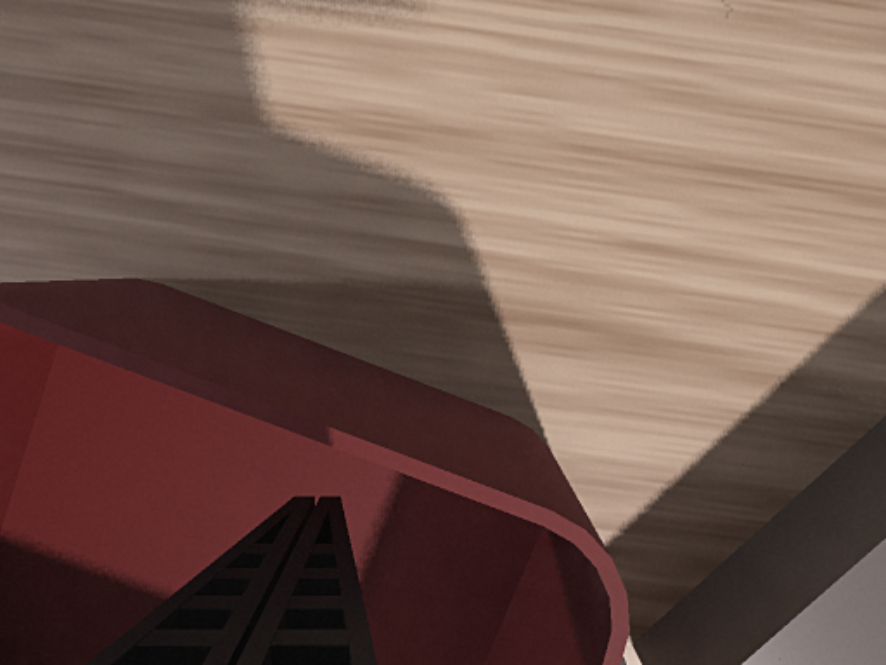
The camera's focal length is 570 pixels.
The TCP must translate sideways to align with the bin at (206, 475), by 3.2 cm left.
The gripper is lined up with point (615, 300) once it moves 6.4 cm right and 4.1 cm up.
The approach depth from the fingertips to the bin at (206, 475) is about 2.7 cm.
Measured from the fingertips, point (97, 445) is 6.4 cm away.
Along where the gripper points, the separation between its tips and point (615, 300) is 3.0 cm.
